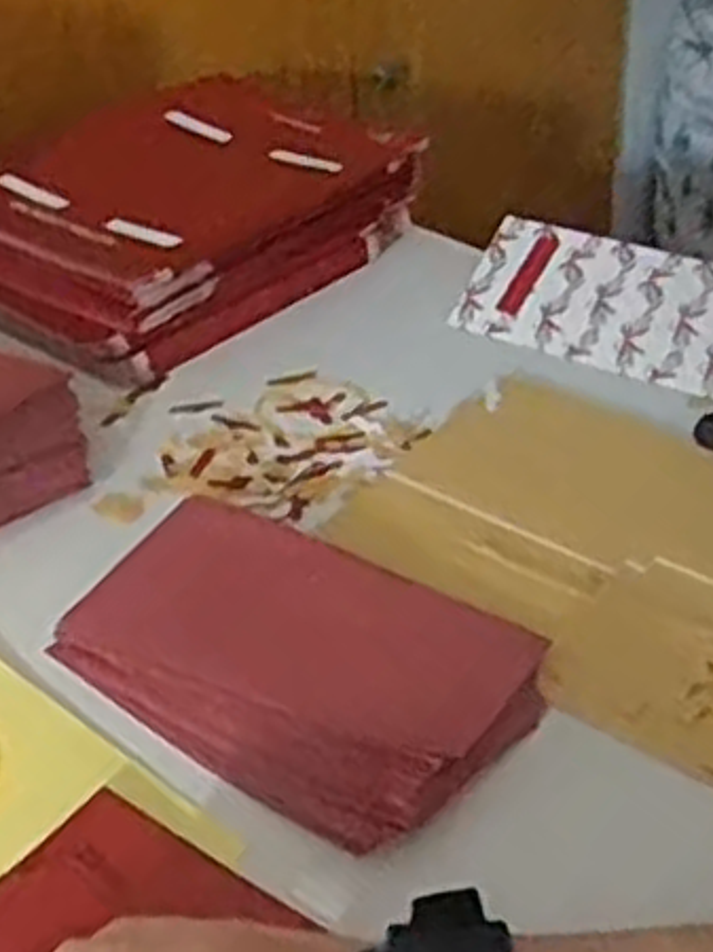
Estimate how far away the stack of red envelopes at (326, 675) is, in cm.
53.0
